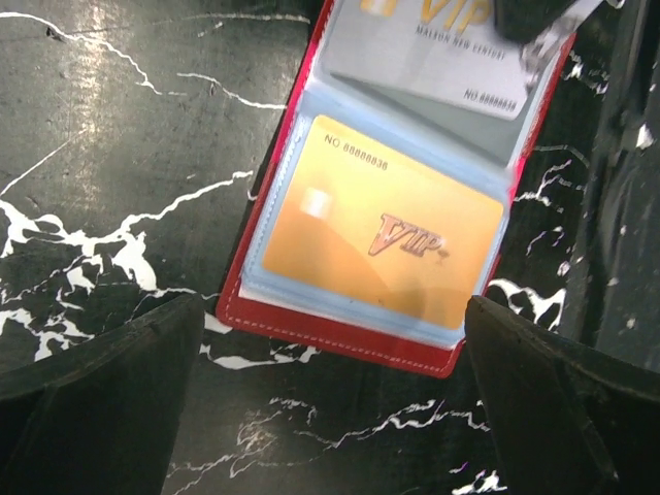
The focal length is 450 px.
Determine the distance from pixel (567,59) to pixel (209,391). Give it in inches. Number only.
8.0

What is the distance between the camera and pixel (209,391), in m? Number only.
0.158

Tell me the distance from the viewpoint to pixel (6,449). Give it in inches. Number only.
2.5

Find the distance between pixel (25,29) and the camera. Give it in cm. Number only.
12.5

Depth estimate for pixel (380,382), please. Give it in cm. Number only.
18.3

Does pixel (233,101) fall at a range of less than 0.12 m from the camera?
Nope

